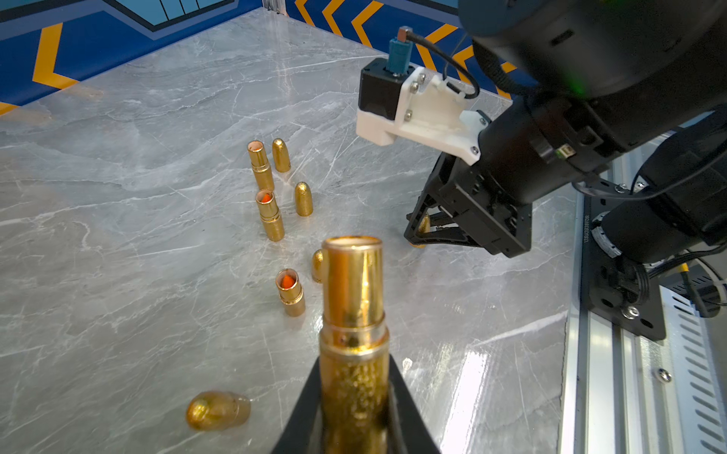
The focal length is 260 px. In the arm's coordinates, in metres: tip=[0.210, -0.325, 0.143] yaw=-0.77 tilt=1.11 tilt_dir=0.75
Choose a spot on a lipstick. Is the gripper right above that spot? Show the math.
Lipstick: at (352, 314)
Going straight down, the gripper lands at: (356, 365)
Offset right in the image ≈ -0.006 m
Offset up in the image ≈ 0.004 m
Image right, in the arm's axes = (cos(yaw), sin(yaw)) = (cos(-0.77), sin(-0.77)) = (0.718, -0.696)
Image up, in the arm's axes = (-sin(yaw), cos(yaw)) = (0.696, 0.718)
Move = offset right × image right + offset up × image up = -0.006 × (0.718, -0.696) + 0.004 × (0.696, 0.718) = (-0.002, 0.007) m
Target = tip + move = (0.210, -0.325) + (-0.002, 0.007) = (0.208, -0.318) m
Distance to move = √((-0.002)² + 0.007²) = 0.007 m
Lined up (within 0.02 m)? 0.007 < 0.02, so yes
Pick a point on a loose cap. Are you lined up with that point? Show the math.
Loose cap: at (303, 199)
Going straight down, the gripper lands at: (356, 365)
Offset right in the image ≈ -0.046 m
Offset up in the image ≈ 0.164 m
Image right, in the arm's axes = (cos(yaw), sin(yaw)) = (cos(-0.77), sin(-0.77)) = (0.718, -0.696)
Image up, in the arm's axes = (-sin(yaw), cos(yaw)) = (0.696, 0.718)
Move = offset right × image right + offset up × image up = -0.046 × (0.718, -0.696) + 0.164 × (0.696, 0.718) = (0.081, 0.150) m
Target = tip + move = (0.210, -0.325) + (0.081, 0.150) = (0.291, -0.175) m
Distance to move = √(0.081² + 0.150²) = 0.170 m
Lined up (within 0.02 m)? 0.170 ≥ 0.02, so no
